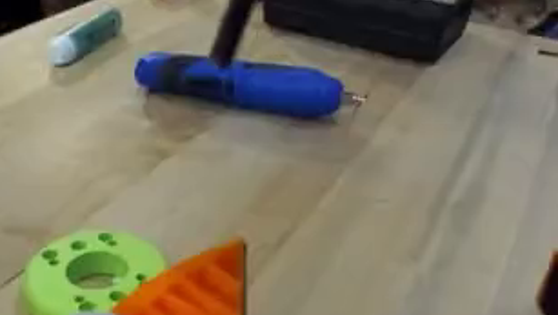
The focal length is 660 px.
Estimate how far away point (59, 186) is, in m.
0.52
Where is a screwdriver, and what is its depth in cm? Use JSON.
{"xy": [289, 90], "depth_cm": 61.7}
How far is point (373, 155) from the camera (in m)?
0.59
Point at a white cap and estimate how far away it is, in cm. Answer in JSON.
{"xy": [64, 50], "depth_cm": 70.2}
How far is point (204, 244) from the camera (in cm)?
47.0
